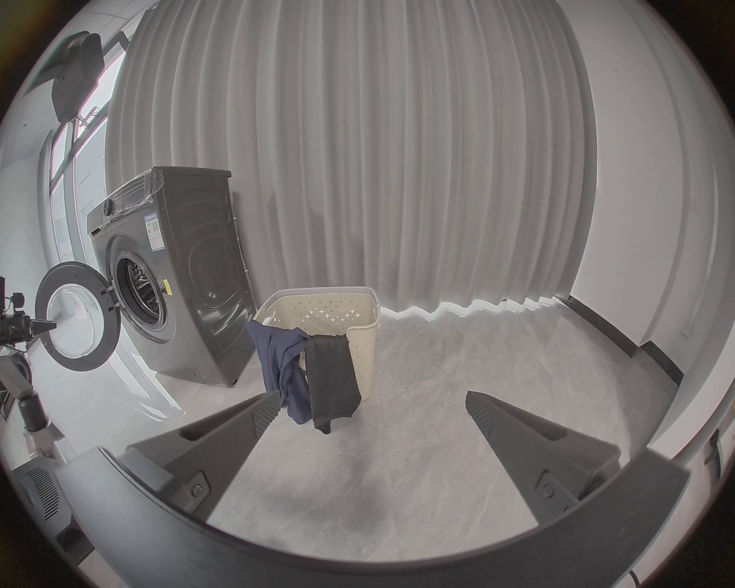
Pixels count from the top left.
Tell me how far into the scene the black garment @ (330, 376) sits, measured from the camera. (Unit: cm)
Approx. 51.9 centimeters
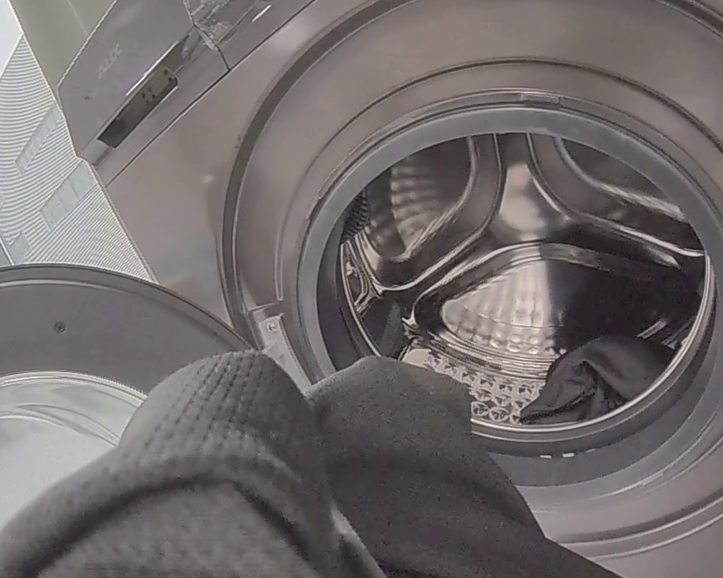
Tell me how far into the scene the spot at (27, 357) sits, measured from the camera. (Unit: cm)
Approx. 28.3 centimeters
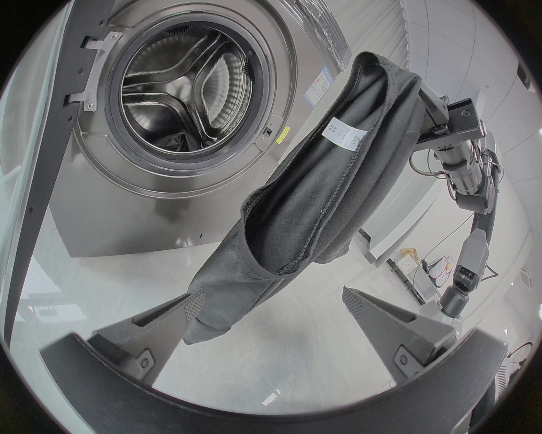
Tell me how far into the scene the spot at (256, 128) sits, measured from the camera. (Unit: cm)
Approx. 32.6 centimeters
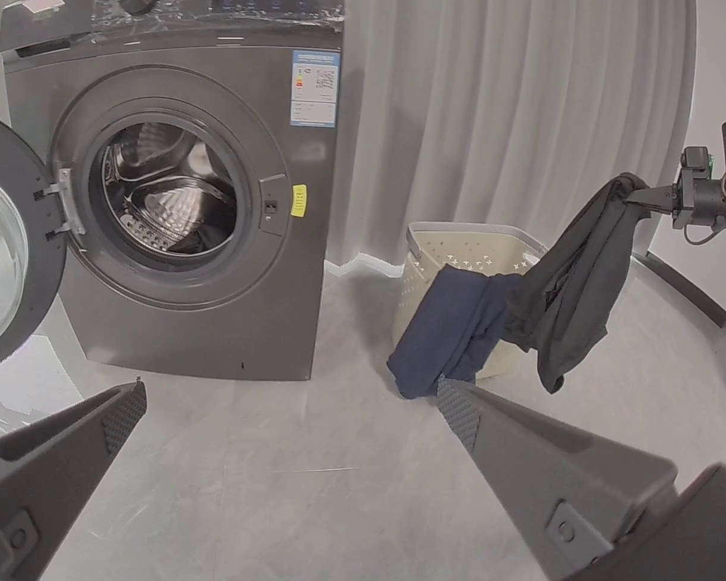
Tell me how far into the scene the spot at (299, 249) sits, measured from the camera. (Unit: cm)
Approx. 53.1 centimeters
